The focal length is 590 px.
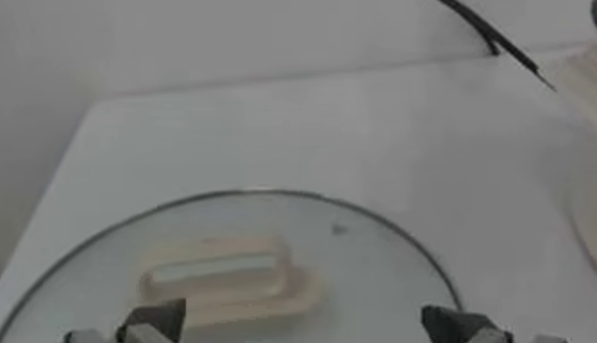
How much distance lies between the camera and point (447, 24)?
0.632 m

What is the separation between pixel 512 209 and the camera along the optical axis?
1.418 feet

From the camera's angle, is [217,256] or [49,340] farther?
[49,340]

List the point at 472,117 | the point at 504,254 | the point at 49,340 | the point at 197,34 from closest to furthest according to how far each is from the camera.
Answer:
the point at 49,340
the point at 504,254
the point at 472,117
the point at 197,34

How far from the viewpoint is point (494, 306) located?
36.1 centimetres

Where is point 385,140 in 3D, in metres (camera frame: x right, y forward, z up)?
(0.076, 0.525, 0.028)

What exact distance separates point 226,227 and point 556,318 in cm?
22.3

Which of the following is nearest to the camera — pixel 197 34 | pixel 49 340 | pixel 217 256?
pixel 217 256

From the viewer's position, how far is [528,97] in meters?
0.567

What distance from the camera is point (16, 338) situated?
0.351m

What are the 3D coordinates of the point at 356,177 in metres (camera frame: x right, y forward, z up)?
(0.046, 0.481, -0.005)

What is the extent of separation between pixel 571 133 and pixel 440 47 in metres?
0.186

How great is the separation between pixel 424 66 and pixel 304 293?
387mm

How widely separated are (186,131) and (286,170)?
126 mm

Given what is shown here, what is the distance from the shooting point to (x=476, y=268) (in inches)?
15.25

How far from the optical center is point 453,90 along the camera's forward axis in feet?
1.937

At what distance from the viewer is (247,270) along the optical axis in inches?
12.36

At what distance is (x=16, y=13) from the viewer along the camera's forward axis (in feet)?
1.929

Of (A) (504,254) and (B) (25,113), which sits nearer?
(A) (504,254)

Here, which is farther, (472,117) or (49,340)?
(472,117)

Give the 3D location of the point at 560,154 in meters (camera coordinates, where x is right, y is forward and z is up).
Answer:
(0.211, 0.484, 0.014)

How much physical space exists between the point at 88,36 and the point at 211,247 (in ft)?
1.276

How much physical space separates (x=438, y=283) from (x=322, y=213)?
10.2cm
